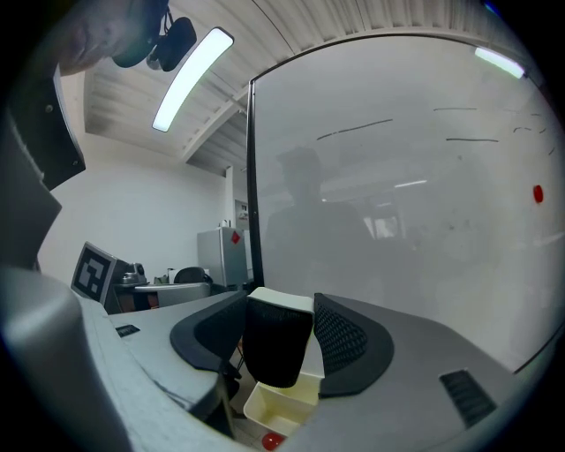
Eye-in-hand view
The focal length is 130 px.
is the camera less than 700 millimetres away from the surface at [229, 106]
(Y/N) N
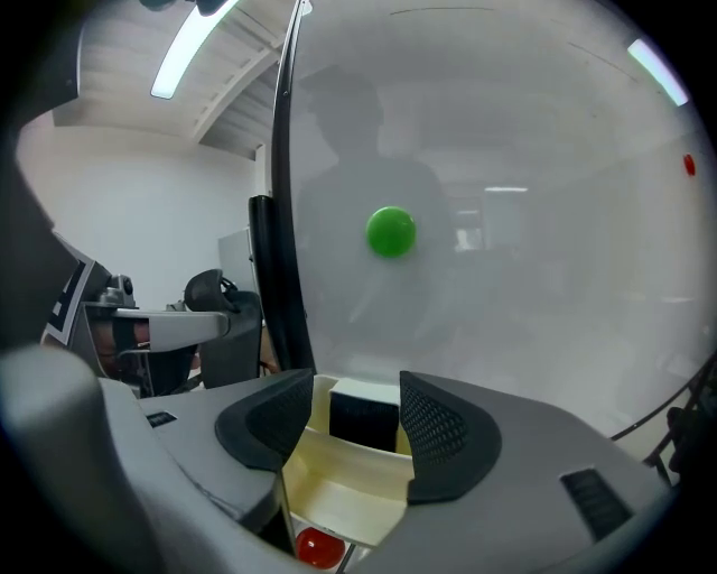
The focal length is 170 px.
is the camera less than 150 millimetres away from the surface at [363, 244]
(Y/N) Y
